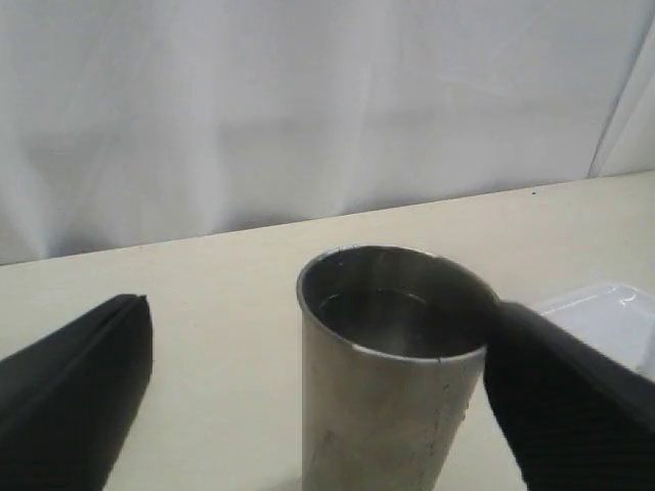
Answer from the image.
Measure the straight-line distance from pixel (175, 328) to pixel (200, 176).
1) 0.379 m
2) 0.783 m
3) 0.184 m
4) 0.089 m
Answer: 3)
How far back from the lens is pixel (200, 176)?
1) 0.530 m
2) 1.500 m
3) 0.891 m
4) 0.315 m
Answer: 1)
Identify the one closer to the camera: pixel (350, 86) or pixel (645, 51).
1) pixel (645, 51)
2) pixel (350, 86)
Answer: 2)
